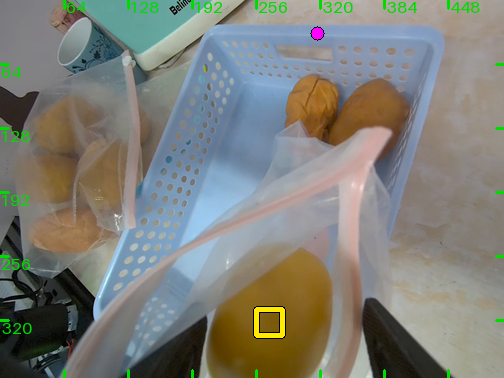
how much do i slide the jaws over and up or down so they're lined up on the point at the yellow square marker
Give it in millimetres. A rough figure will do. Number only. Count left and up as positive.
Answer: [7, 0]
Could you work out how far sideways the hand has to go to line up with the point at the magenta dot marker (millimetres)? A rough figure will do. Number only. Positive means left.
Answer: -30
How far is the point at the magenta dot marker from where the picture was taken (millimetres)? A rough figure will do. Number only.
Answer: 213
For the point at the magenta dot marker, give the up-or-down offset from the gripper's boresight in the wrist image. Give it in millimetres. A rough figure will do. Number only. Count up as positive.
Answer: 118
